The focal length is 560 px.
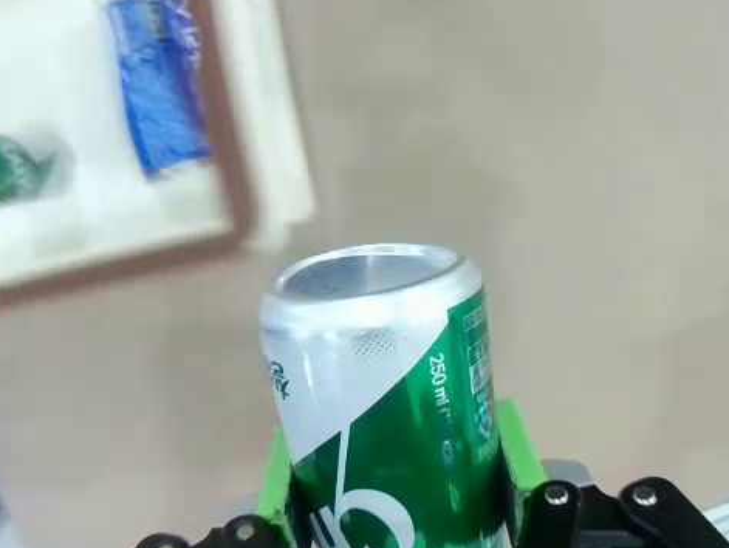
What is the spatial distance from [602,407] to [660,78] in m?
0.277

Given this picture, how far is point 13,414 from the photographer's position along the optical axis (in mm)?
449

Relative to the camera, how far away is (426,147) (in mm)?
400

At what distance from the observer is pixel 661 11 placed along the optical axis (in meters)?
0.374

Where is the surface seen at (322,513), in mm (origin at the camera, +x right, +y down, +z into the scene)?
(-10, 53, 118)

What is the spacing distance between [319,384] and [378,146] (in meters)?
0.313

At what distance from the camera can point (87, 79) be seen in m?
0.387

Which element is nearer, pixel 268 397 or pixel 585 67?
pixel 585 67

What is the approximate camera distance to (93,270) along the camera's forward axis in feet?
1.377

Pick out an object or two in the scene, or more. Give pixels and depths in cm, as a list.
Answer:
- blue drink can (163, 84): 34.5 cm

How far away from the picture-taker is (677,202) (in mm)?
404

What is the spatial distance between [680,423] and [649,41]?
333 mm

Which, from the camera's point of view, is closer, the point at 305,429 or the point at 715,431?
the point at 305,429

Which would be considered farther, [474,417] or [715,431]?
[715,431]

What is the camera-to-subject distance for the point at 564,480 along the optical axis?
0.363 ft

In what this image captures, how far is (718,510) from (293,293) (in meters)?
0.779

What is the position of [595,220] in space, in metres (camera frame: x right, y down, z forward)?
(0.178, -0.042, 0.409)

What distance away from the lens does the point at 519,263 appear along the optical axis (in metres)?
0.416
